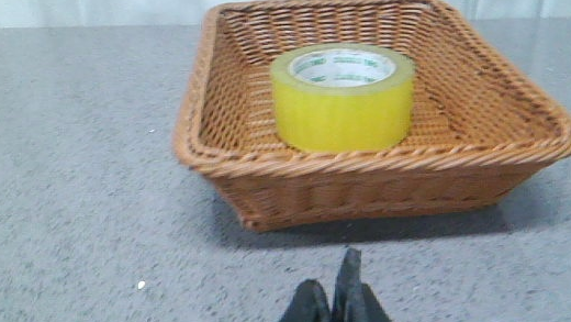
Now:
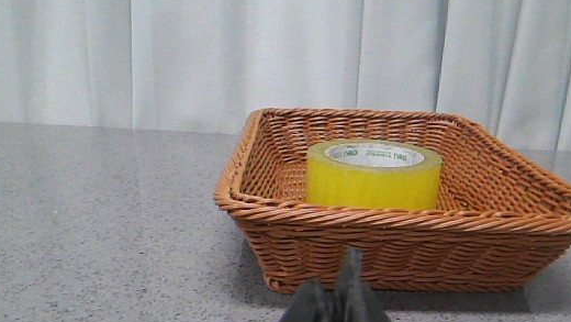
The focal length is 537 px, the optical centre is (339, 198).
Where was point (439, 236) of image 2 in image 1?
[409, 176]
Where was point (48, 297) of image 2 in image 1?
[22, 256]
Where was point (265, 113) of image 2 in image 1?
[222, 11]
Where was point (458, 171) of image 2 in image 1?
[433, 66]
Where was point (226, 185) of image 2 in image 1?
[184, 130]
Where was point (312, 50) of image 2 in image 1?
out of view
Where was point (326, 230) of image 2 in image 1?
[294, 179]
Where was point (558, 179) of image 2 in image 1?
[533, 87]
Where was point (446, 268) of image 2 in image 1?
[420, 197]
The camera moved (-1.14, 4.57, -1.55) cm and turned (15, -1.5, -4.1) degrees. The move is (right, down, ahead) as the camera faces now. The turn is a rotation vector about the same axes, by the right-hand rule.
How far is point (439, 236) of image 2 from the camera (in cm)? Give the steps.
In image 1: (409, 176)
Lens distortion: small
With the camera's turn undone = (409, 176) rotated by (-15, 1.5, 4.1) degrees = (422, 324)
Parallax in y = 324 - 236 = 88 px
Pixels from centre = 324 - 198 = 126 px
Depth = (focal length * move down - pixels from centre * move ahead) / parallax = (537 * 4.57 - 126 * (-1.55)) / 88 = (2454.09 - (-195.3)) / 88 = 2649.39 / 88 = 30.1 cm
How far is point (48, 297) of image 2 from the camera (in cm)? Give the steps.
In image 1: (22, 256)
Lens distortion: small
With the camera's turn undone = (22, 256) rotated by (-15, 1.5, 4.1) degrees = (14, 379)
Parallax in y = 379 - 297 = 82 px
Pixels from centre = 379 - 198 = 181 px
Depth = (focal length * move down - pixels from centre * move ahead) / parallax = (537 * 4.57 - 181 * (-1.55)) / 82 = (2454.09 - (-280.55)) / 82 = 2734.64 / 82 = 33.3 cm
